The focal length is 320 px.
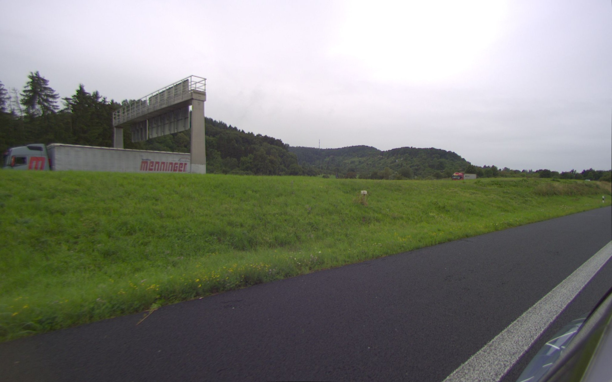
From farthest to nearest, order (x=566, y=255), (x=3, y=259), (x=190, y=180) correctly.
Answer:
1. (x=190, y=180)
2. (x=566, y=255)
3. (x=3, y=259)

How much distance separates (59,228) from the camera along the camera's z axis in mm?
7334

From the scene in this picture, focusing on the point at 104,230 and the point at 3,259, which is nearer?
the point at 3,259

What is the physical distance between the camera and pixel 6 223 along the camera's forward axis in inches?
274

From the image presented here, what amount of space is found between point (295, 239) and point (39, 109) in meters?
71.1

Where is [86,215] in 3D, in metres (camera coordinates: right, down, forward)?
(-5.43, 0.70, 7.98)

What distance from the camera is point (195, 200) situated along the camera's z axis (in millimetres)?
10703

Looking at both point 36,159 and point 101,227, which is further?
point 36,159

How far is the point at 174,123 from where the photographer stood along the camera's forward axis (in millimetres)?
28182

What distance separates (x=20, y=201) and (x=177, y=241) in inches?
169

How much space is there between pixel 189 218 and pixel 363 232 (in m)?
5.52

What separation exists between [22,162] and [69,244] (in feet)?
78.8

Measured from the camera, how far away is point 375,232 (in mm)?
10870

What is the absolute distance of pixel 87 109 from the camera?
215 ft

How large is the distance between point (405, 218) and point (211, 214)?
867 centimetres

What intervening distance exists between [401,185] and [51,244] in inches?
894

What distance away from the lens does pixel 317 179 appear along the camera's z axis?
20.8 meters

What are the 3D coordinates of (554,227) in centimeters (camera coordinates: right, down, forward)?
(1006, 154, 1259)

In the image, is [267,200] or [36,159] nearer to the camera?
[267,200]

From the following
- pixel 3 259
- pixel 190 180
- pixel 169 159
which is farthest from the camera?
pixel 169 159

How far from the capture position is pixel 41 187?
932 cm

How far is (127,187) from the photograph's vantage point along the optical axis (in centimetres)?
1101

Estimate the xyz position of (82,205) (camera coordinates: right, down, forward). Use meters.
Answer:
(-5.95, 0.48, 8.57)
